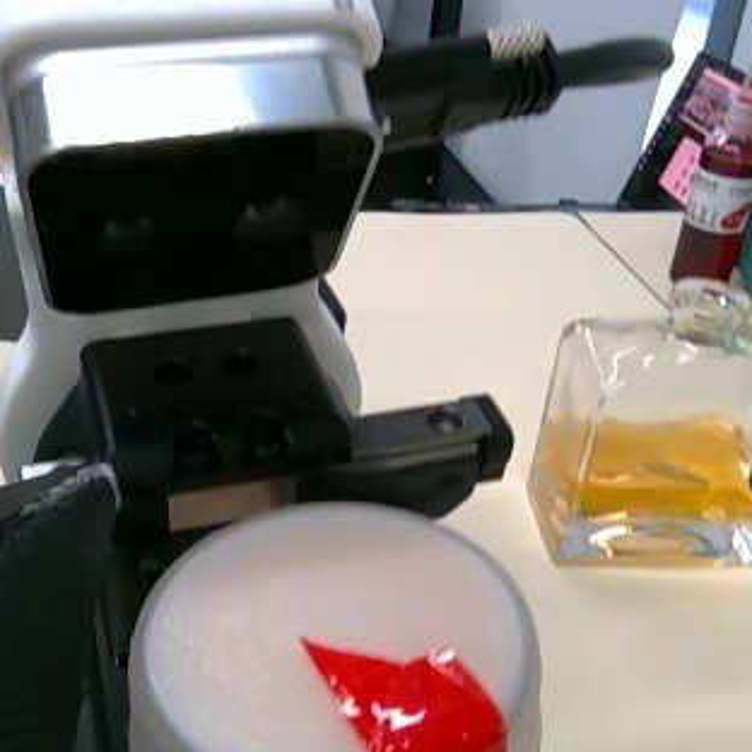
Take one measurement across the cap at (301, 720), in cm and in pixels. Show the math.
True size ≈ 3.8 cm
Opposite edges: (131, 720), (538, 720)
Size in the image = 538 - 131 = 407 px
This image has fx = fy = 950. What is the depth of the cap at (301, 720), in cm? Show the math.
Depth = focal length * true size / size in the image = 950 * 3.8 / 407 = 8.9 cm
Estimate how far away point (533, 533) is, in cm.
39.8
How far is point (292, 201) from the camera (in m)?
0.12
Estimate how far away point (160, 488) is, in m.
0.12
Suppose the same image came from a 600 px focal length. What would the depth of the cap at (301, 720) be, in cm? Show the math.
Depth = focal length * true size / size in the image = 600 * 3.8 / 407 = 5.6 cm
